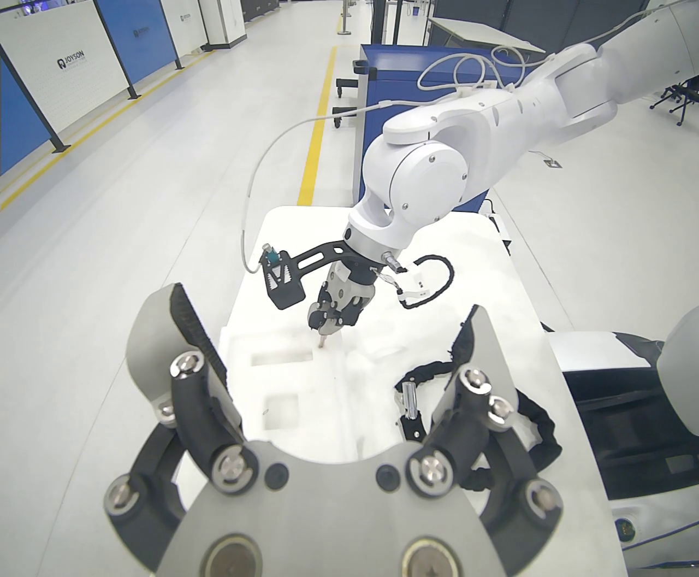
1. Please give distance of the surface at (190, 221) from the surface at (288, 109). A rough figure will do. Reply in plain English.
Just about 1.9 m.
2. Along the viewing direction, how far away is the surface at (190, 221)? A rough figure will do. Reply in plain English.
That's 1.6 m.
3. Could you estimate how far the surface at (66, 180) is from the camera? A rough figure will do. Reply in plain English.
Looks like 2.0 m.
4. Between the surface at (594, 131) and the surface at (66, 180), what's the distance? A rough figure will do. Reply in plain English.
It's about 5.1 m.
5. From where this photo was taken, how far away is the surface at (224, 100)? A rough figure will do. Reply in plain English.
It's roughly 3.0 m from the lens.
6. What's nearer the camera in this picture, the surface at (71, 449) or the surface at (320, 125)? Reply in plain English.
The closer one is the surface at (71, 449).
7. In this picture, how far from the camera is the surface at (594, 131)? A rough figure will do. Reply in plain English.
The depth is 2.5 m.
